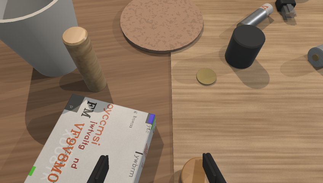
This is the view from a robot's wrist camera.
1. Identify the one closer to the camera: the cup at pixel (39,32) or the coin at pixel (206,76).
the cup
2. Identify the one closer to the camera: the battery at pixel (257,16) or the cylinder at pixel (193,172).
the cylinder
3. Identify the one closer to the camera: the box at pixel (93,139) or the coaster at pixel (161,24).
the box
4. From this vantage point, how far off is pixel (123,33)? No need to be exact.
26cm
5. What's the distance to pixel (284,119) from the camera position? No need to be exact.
21cm
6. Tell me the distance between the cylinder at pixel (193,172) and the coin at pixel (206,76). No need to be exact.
10cm
